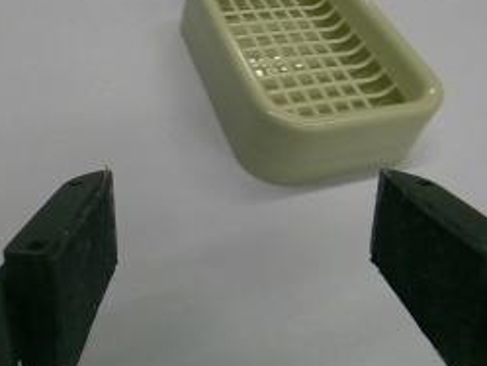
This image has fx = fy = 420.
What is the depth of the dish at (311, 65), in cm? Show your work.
Actual size ≈ 9.3 cm
Edges: (211, 99), (390, 22)
Size in pixels = √((390 - 211)² + (99 - 22)²) = 195 px
Depth = focal length · actual size / size in pixels = 420 · 9.3 / 195 = 20.0 cm
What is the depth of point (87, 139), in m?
0.18
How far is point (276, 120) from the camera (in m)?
0.15
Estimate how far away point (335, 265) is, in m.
0.16
